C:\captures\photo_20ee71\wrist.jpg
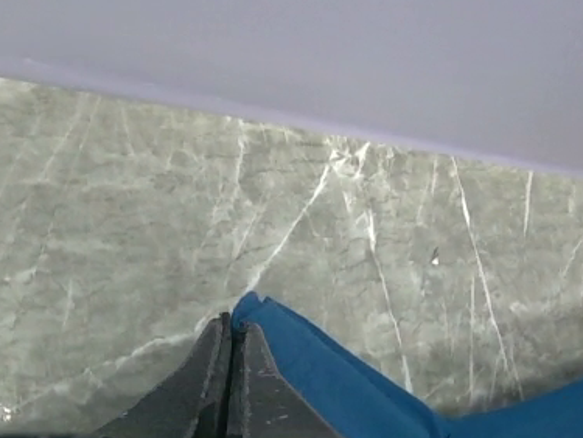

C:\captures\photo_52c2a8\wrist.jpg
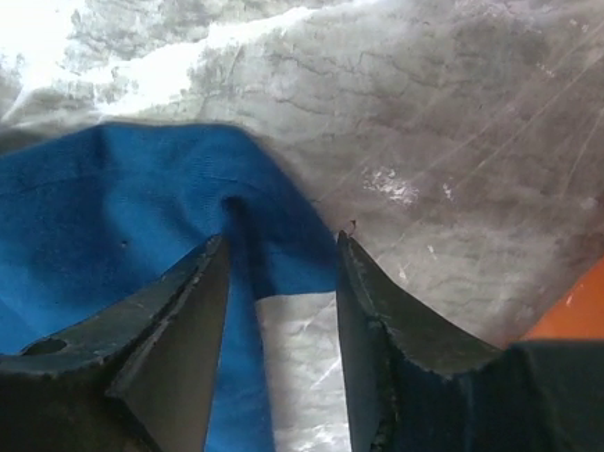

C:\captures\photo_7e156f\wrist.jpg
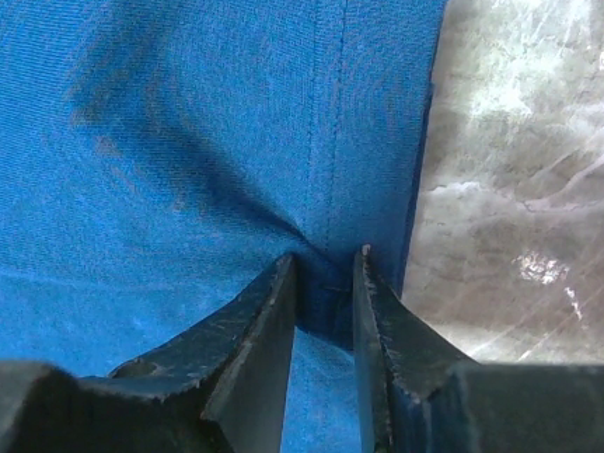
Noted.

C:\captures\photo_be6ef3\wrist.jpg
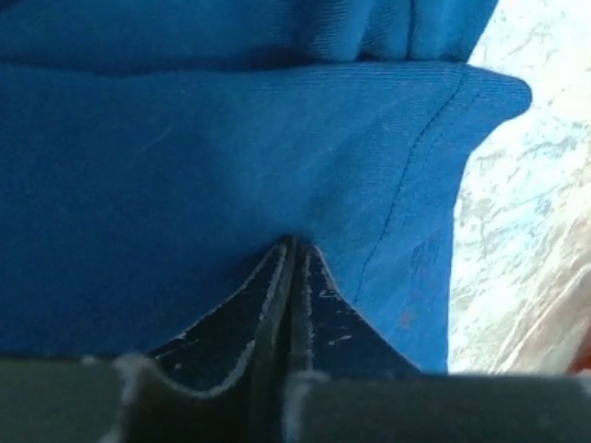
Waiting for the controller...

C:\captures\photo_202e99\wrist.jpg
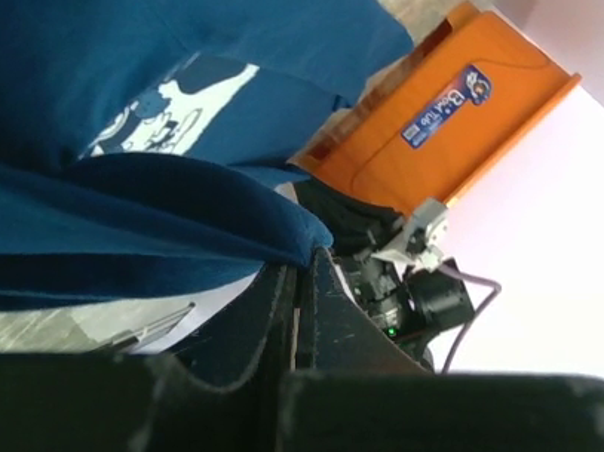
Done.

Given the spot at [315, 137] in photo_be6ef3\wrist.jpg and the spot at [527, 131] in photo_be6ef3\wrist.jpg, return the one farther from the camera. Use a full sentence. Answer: Of the pair the spot at [315, 137] in photo_be6ef3\wrist.jpg and the spot at [527, 131] in photo_be6ef3\wrist.jpg, the one farther out is the spot at [527, 131] in photo_be6ef3\wrist.jpg.
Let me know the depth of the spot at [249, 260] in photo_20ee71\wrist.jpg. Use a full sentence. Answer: In camera coordinates, the spot at [249, 260] in photo_20ee71\wrist.jpg has a depth of 15.8in.
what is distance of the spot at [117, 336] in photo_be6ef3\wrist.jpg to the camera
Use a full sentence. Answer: Measured from the camera, the spot at [117, 336] in photo_be6ef3\wrist.jpg is 5.2in away.
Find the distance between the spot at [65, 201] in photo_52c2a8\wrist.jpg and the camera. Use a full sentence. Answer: Looking through the camera, the spot at [65, 201] in photo_52c2a8\wrist.jpg is about 5.5in away.
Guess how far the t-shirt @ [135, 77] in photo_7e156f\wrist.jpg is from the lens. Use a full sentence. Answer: Seen from the camera, the t-shirt @ [135, 77] in photo_7e156f\wrist.jpg lies at a depth of 5.4in.
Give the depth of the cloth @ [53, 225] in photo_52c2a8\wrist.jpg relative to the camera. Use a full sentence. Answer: The range from the camera to the cloth @ [53, 225] in photo_52c2a8\wrist.jpg is 5.5in.
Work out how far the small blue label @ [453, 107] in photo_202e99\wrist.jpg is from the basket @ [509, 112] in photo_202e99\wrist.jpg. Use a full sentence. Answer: Measured point to point, the small blue label @ [453, 107] in photo_202e99\wrist.jpg and the basket @ [509, 112] in photo_202e99\wrist.jpg are 2.6in apart.
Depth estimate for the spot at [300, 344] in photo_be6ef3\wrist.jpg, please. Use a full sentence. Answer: The spot at [300, 344] in photo_be6ef3\wrist.jpg has a depth from the camera of 3.4in.
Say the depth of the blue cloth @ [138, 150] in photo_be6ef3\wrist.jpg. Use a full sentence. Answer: The distance from the camera to the blue cloth @ [138, 150] in photo_be6ef3\wrist.jpg is 4.3in.
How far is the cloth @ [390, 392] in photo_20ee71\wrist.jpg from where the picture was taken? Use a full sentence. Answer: The z-distance from the camera to the cloth @ [390, 392] in photo_20ee71\wrist.jpg is 16.4in.
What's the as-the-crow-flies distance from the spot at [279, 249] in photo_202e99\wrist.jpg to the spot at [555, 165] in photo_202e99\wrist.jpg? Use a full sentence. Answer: The 3D distance between the spot at [279, 249] in photo_202e99\wrist.jpg and the spot at [555, 165] in photo_202e99\wrist.jpg comes to 34.1in.
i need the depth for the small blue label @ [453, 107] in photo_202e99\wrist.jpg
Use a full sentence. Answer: The camera is separated from the small blue label @ [453, 107] in photo_202e99\wrist.jpg by 26.5in.
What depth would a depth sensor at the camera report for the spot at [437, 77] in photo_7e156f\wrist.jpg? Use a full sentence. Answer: The distance from the camera to the spot at [437, 77] in photo_7e156f\wrist.jpg is 4.9in.
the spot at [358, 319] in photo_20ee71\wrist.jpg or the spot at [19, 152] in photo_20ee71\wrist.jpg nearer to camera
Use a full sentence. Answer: Checking the spot at [358, 319] in photo_20ee71\wrist.jpg against the spot at [19, 152] in photo_20ee71\wrist.jpg, the one with less depth is the spot at [19, 152] in photo_20ee71\wrist.jpg.
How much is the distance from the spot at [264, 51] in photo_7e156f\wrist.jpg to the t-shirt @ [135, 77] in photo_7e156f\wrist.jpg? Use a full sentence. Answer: The 3D distance between the spot at [264, 51] in photo_7e156f\wrist.jpg and the t-shirt @ [135, 77] in photo_7e156f\wrist.jpg comes to 1.3in.
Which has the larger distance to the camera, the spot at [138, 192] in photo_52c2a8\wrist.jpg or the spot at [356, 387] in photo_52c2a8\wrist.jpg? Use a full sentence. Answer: Between the spot at [138, 192] in photo_52c2a8\wrist.jpg and the spot at [356, 387] in photo_52c2a8\wrist.jpg, the greater distance from the camera belongs to the spot at [138, 192] in photo_52c2a8\wrist.jpg.
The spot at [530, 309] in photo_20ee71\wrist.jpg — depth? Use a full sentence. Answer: Seen from the camera, the spot at [530, 309] in photo_20ee71\wrist.jpg lies at a depth of 20.1in.
